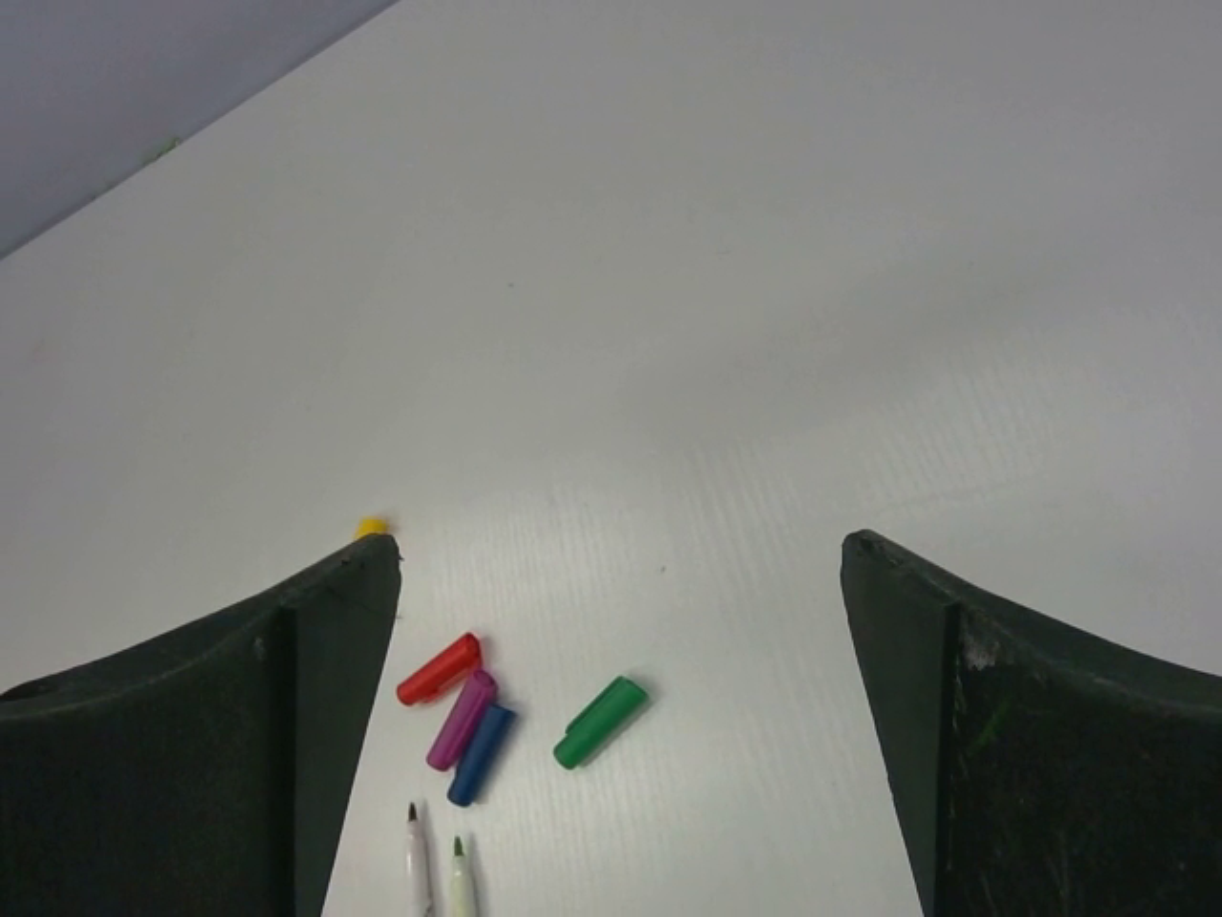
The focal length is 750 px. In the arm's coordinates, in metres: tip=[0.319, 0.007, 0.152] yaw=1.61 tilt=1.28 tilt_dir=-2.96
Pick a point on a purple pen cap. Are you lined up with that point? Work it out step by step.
Purple pen cap: at (478, 696)
Spot straight below the gripper: (788, 633)
Gap right in the picture ≈ -0.124 m
Gap up in the picture ≈ -0.017 m
Picture right, in the arm's axes = (cos(yaw), sin(yaw)) = (cos(1.61), sin(1.61)) = (-0.039, 0.999)
Picture up, in the arm's axes = (-sin(yaw), cos(yaw)) = (-0.999, -0.039)
Move = gap right * picture right + gap up * picture up = -0.124 * (-0.039, 0.999) + (-0.017) * (-0.999, -0.039) = (0.022, -0.123) m
Target = tip + move = (0.319, 0.007) + (0.022, -0.123) = (0.341, -0.116) m
Distance to move = sqrt(0.022^2 + (-0.123)^2) = 0.125 m
Lined up (within 0.02 m)? 0.125 >= 0.02, so no
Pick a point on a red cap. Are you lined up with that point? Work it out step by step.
Red cap: at (461, 658)
Spot straight below the gripper: (788, 633)
Gap right in the picture ≈ -0.134 m
Gap up in the picture ≈ -0.002 m
Picture right, in the arm's axes = (cos(yaw), sin(yaw)) = (cos(1.61), sin(1.61)) = (-0.039, 0.999)
Picture up, in the arm's axes = (-sin(yaw), cos(yaw)) = (-0.999, -0.039)
Move = gap right * picture right + gap up * picture up = -0.134 * (-0.039, 0.999) + (-0.002) * (-0.999, -0.039) = (0.007, -0.134) m
Target = tip + move = (0.319, 0.007) + (0.007, -0.134) = (0.326, -0.127) m
Distance to move = sqrt(0.007^2 + (-0.134)^2) = 0.134 m
Lined up (within 0.02 m)? 0.134 >= 0.02, so no
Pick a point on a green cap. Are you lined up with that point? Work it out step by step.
Green cap: at (621, 698)
Spot straight below the gripper: (788, 633)
Gap right in the picture ≈ -0.062 m
Gap up in the picture ≈ -0.021 m
Picture right, in the arm's axes = (cos(yaw), sin(yaw)) = (cos(1.61), sin(1.61)) = (-0.039, 0.999)
Picture up, in the arm's axes = (-sin(yaw), cos(yaw)) = (-0.999, -0.039)
Move = gap right * picture right + gap up * picture up = -0.062 * (-0.039, 0.999) + (-0.021) * (-0.999, -0.039) = (0.023, -0.061) m
Target = tip + move = (0.319, 0.007) + (0.023, -0.061) = (0.342, -0.054) m
Distance to move = sqrt(0.023^2 + (-0.061)^2) = 0.065 m
Lined up (within 0.02 m)? 0.065 >= 0.02, so no
